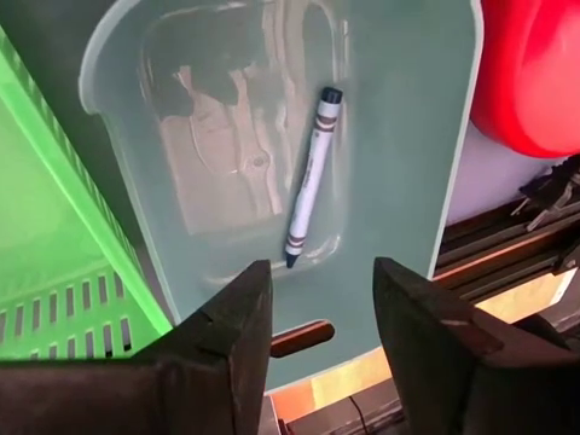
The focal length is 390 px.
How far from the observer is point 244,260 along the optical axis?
0.197 metres

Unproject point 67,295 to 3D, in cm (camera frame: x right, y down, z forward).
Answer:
(-9.5, 3.3, 16.5)

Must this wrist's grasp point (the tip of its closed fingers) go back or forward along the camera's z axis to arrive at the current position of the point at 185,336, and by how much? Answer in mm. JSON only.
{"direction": "back", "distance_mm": 45}

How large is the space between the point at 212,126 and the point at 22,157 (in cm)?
6.7

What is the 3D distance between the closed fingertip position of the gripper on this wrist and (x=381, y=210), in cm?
7.4

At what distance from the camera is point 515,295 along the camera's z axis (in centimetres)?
33.9

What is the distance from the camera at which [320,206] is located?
7.57 inches

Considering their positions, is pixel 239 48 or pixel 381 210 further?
pixel 381 210

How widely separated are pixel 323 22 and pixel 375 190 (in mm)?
71

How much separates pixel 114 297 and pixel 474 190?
208mm

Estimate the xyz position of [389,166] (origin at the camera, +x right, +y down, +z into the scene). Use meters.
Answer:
(0.040, -0.021, 0.158)

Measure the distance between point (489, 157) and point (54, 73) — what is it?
8.58 inches

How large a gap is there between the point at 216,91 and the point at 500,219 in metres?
0.206

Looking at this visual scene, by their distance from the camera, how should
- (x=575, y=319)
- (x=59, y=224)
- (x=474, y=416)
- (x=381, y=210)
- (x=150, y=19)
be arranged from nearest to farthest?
(x=474, y=416) → (x=150, y=19) → (x=59, y=224) → (x=381, y=210) → (x=575, y=319)

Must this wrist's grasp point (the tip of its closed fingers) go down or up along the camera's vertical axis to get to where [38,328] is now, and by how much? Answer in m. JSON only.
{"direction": "down", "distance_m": 0.027}

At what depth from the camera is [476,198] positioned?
24.6cm

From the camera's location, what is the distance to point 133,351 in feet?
0.482

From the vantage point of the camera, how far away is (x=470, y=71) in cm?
11.1

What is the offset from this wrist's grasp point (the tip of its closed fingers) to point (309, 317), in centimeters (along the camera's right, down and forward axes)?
(0.1, 3.0, 8.2)

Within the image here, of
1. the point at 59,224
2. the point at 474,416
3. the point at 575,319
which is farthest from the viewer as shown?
the point at 575,319

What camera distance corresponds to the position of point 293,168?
0.177 meters

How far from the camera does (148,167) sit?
145mm

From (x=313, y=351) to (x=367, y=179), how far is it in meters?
0.082

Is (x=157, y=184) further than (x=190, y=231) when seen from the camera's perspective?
No

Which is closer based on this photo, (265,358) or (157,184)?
(265,358)

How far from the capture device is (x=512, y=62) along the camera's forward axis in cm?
16.2

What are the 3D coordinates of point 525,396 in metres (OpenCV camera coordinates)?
(0.029, 0.022, 0.049)
